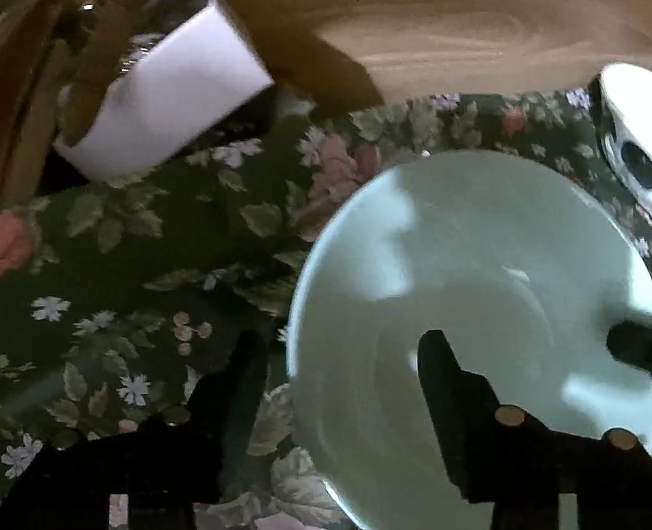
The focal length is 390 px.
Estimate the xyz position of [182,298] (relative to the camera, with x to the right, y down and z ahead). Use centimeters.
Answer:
(-6.3, 1.5, 16.3)

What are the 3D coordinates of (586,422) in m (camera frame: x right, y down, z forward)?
(0.103, 0.065, 0.122)

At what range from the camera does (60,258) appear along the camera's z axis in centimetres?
8.6

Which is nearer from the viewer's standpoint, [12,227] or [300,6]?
[12,227]

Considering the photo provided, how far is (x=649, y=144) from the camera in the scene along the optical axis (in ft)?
0.712

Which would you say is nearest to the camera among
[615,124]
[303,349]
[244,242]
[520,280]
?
[303,349]

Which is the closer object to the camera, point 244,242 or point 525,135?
point 244,242

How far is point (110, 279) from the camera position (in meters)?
0.102

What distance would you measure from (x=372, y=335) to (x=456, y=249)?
0.161ft

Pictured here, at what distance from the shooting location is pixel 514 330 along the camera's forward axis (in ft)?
0.494

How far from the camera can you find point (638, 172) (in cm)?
17.6

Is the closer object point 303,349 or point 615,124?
point 303,349

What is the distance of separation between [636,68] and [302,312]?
0.308 metres

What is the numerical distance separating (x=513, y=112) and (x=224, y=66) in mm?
202

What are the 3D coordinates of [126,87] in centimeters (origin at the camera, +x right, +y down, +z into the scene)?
(-5.9, -5.1, 9.5)

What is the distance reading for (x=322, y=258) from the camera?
113mm

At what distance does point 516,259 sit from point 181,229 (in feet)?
0.431

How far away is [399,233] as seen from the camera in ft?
0.452

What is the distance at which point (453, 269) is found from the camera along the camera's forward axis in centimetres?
15.2

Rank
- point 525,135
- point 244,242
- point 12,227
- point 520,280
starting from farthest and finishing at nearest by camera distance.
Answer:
1. point 525,135
2. point 520,280
3. point 244,242
4. point 12,227

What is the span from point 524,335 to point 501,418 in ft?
0.293

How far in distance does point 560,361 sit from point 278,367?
0.389 feet

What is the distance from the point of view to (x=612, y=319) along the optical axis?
0.431 feet
